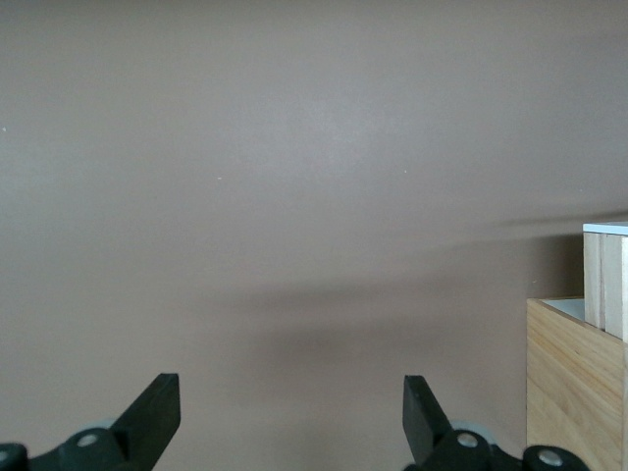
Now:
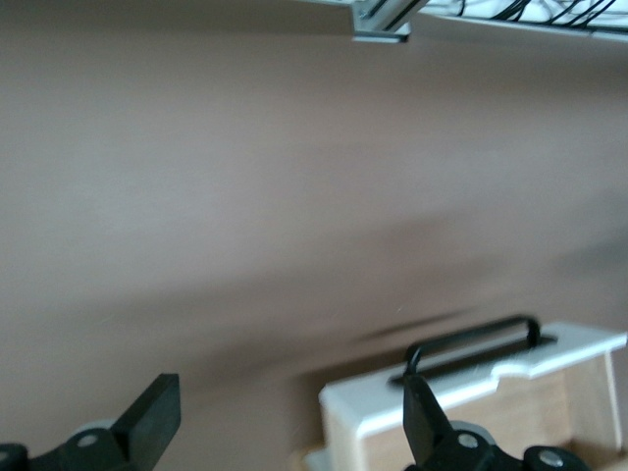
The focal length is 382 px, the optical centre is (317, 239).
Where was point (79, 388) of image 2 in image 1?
[381, 215]
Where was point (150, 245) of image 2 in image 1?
[437, 116]
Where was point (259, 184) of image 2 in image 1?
[527, 69]
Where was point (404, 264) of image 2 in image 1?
out of view
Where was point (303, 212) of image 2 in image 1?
[564, 94]
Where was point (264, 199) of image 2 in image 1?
[530, 81]
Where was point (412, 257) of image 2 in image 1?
out of view
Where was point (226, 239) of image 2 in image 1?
[494, 115]
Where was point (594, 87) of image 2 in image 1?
out of view
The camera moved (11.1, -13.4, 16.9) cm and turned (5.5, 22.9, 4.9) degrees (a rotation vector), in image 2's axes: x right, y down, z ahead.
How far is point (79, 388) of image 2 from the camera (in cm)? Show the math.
Match in image 1: (381, 215)
Lens distortion: small
Corrected for the turn = (381, 215) rotated by (-5.5, -22.9, -4.9) degrees = (225, 253)
Parallax in x = 225 − 79 = 146 px
Pixels from centre = 225 − 317 = -92 px
Depth = (focal length × move right − pixels from centre × move ahead) ÷ parallax = (382 × 11.1 − (-92) × 16.9) ÷ 146 = (4240.2 − (-1554.8)) ÷ 146 = 5795 ÷ 146 = 39.7 cm
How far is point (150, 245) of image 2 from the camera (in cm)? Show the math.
Match in image 1: (437, 116)
Lens distortion: small
Corrected for the turn = (437, 116) rotated by (-5.5, -22.9, -4.9) degrees = (271, 157)
Parallax in x = 271 − 150 = 121 px
Pixels from centre = 271 − 317 = -46 px
Depth = (focal length × move right − pixels from centre × move ahead) ÷ parallax = (382 × 11.1 − (-46) × 16.9) ÷ 121 = (4240.2 − (-777.4)) ÷ 121 = 5017.6 ÷ 121 = 41.5 cm
